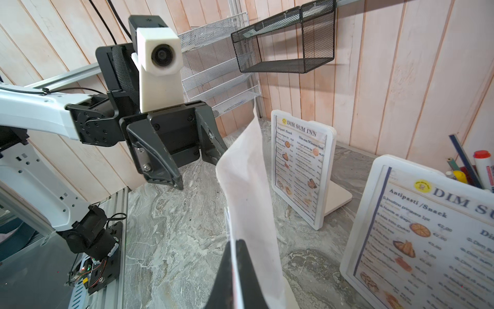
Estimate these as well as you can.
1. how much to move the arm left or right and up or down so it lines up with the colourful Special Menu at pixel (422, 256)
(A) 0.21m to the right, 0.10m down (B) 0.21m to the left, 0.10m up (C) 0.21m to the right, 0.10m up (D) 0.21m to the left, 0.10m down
A
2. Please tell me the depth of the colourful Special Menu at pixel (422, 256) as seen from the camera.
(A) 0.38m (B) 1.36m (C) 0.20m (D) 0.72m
C
